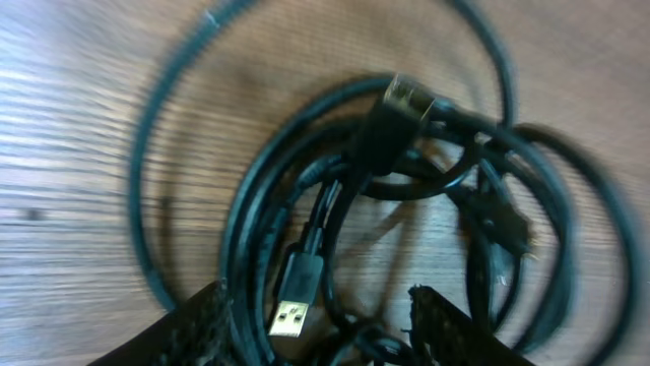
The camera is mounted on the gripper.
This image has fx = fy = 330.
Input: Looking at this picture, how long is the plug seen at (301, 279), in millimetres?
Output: 31 mm
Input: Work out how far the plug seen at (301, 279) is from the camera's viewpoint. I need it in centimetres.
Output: 11.6 cm
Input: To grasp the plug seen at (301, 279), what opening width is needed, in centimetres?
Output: 1.4 cm
